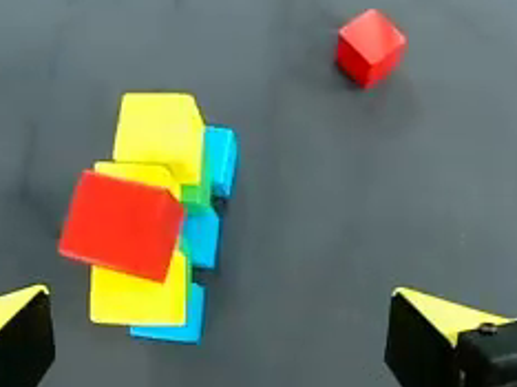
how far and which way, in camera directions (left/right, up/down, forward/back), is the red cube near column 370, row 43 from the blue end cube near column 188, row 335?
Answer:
10.3 cm to the right, 15.1 cm up, 4.8 cm forward.
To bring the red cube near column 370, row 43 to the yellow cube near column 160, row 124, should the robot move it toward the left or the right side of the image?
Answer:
Left.
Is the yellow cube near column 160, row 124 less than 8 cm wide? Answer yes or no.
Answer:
Yes.
